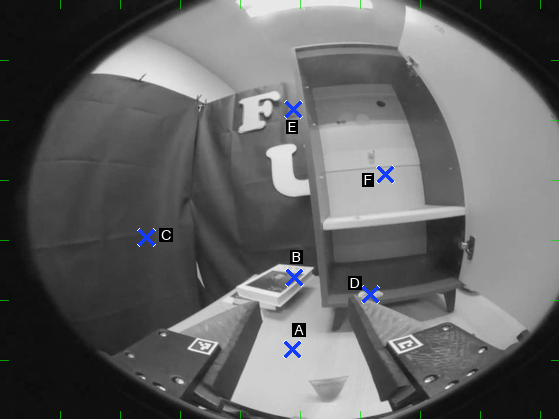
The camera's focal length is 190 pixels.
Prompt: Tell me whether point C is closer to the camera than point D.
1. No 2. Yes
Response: 1.

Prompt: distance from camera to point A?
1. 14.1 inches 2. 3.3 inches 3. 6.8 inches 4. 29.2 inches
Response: 1.

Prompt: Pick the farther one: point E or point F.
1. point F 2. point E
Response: 2.

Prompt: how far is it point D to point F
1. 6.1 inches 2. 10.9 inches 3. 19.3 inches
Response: 3.

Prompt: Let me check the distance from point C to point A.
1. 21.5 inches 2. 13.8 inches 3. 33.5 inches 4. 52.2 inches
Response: 3.

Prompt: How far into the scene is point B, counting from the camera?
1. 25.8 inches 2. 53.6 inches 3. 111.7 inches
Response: 1.

